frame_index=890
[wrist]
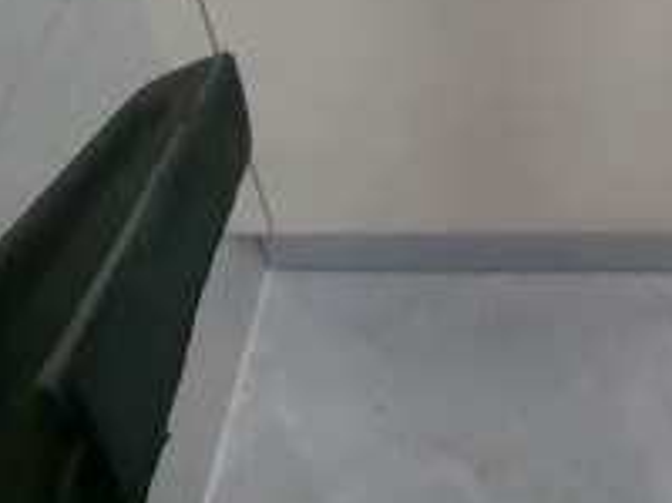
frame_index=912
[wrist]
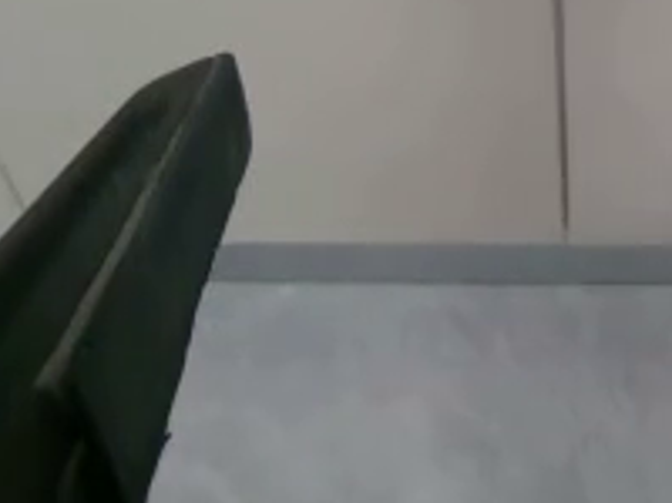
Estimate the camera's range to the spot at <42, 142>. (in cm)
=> 83.5 cm
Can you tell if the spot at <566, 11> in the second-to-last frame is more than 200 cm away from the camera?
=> no
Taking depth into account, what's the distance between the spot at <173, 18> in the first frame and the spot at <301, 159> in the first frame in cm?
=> 14.6 cm
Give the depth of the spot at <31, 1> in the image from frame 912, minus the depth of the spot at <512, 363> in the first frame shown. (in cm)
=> -15.1 cm
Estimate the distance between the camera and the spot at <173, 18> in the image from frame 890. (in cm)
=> 71.7 cm
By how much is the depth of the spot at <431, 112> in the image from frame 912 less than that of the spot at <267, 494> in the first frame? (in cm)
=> 12.2 cm
